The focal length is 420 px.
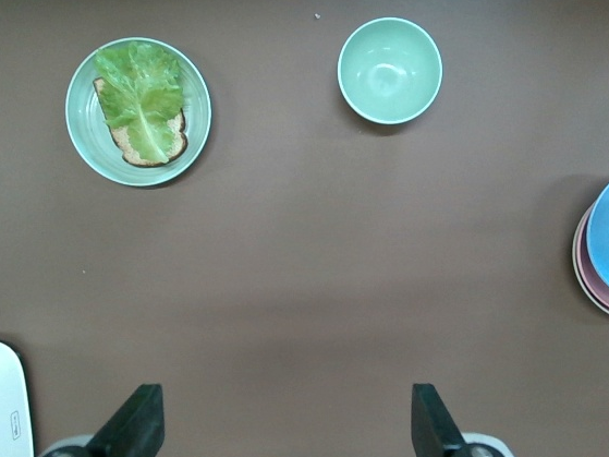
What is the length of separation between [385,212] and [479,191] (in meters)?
0.139

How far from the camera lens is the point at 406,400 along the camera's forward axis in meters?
0.617

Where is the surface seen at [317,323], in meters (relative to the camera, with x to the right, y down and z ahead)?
(0.019, 0.138, 0.614)

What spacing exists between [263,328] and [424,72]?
423 mm

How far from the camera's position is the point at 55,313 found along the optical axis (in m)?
0.627

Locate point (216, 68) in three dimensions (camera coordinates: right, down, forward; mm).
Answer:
(-124, -226, 599)

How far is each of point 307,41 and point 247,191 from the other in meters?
0.226

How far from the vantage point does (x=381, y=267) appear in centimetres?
60.7

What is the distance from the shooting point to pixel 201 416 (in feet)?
2.061

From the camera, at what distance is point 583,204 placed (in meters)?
0.594

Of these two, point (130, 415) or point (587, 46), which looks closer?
point (130, 415)

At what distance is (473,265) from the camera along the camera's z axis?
1.979ft

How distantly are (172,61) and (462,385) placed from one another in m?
0.619

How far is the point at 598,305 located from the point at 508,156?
9.70 inches

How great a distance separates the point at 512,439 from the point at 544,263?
0.267m

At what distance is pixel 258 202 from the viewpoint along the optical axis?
0.608m

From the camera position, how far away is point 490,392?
61.2cm

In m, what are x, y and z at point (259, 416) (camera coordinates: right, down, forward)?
(-0.066, 0.279, 0.625)

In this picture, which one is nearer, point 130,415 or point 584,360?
point 130,415

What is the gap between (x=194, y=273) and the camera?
2.023ft

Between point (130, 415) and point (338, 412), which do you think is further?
point (338, 412)
